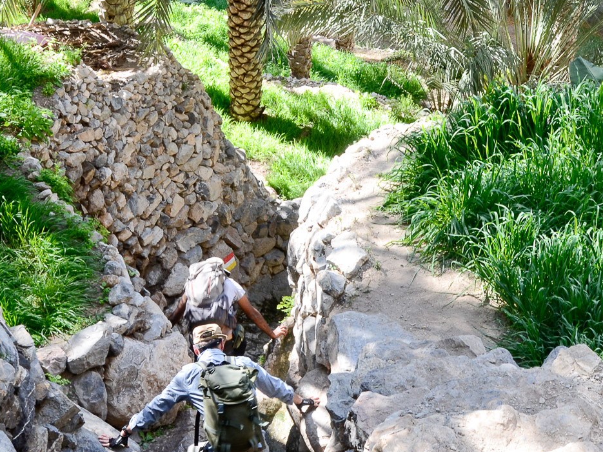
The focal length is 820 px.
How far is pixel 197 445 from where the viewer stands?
176 inches

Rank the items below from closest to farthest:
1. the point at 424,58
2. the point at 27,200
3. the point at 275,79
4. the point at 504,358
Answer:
the point at 504,358
the point at 27,200
the point at 424,58
the point at 275,79

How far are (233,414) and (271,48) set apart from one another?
5298mm

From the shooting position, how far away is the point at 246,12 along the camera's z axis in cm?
899

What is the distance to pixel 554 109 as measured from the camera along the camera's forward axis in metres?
5.67

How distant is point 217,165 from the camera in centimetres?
862

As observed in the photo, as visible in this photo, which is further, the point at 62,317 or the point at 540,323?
the point at 62,317

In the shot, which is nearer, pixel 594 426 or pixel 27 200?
pixel 594 426

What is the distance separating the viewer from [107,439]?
15.3 ft

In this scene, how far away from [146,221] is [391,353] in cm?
415

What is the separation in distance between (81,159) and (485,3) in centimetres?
385

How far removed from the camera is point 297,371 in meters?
5.64

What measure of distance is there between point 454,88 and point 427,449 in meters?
6.15

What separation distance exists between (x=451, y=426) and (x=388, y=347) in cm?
89

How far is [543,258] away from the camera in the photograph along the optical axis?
4.32m

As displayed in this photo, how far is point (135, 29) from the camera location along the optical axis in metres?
8.02

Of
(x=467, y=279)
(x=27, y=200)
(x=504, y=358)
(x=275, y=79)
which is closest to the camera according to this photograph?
(x=504, y=358)

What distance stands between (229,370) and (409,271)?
143cm

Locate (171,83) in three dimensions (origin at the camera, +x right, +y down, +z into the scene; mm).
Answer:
(-1335, -1469, 8349)

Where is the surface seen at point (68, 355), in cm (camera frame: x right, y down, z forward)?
(-145, 80, 509)

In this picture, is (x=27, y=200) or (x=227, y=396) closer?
(x=227, y=396)

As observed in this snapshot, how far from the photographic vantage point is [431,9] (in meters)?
8.78

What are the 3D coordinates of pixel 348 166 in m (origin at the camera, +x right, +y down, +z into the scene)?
(0.38, -0.49, 6.63)
